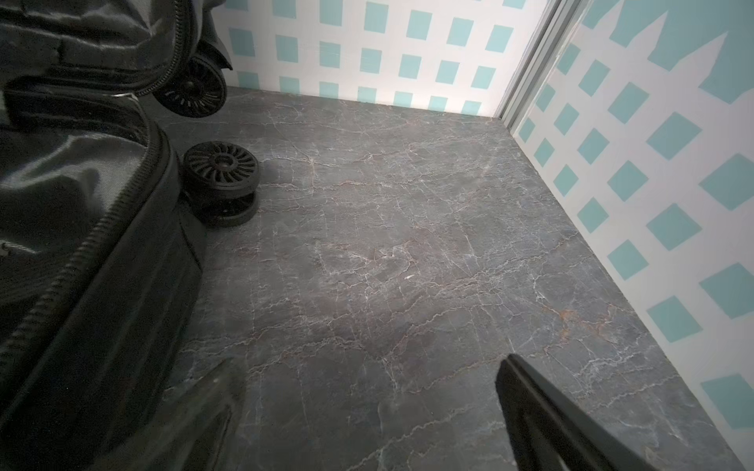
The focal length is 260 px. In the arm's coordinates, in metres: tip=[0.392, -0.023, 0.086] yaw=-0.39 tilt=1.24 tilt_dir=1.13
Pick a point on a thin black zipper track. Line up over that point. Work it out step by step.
Thin black zipper track: pixel (98, 242)
Going straight down, the gripper lands at: (354, 425)
Offset right in the image ~ -0.103 m
Offset up in the image ~ 0.031 m
Image right, in the arm's axes = (cos(yaw), sin(yaw)) = (cos(-0.39), sin(-0.39)) = (0.925, -0.380)
Image up, in the arm's axes = (-sin(yaw), cos(yaw)) = (0.380, 0.925)
Move = offset right * image right + offset up * image up = -0.103 * (0.925, -0.380) + 0.031 * (0.380, 0.925) = (-0.083, 0.068) m
Goal = tip + move = (0.392, -0.023) + (-0.083, 0.068) = (0.309, 0.045) m
Length of the move = sqrt((-0.083)**2 + 0.068**2) = 0.107 m
Lined up already (within 0.02 m)? 0.107 >= 0.02, so no
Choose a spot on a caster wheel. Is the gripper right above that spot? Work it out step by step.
Caster wheel: pixel (194, 94)
Going straight down, the gripper lands at: (354, 425)
Offset right in the image ~ -0.141 m
Offset up in the image ~ 0.180 m
Image right, in the arm's axes = (cos(yaw), sin(yaw)) = (cos(-0.39), sin(-0.39)) = (0.925, -0.380)
Image up, in the arm's axes = (-sin(yaw), cos(yaw)) = (0.380, 0.925)
Move = offset right * image right + offset up * image up = -0.141 * (0.925, -0.380) + 0.180 * (0.380, 0.925) = (-0.062, 0.220) m
Goal = tip + move = (0.392, -0.023) + (-0.062, 0.220) = (0.330, 0.197) m
Length of the move = sqrt((-0.062)**2 + 0.220**2) = 0.229 m
Lined up (within 0.02 m)? 0.229 >= 0.02, so no
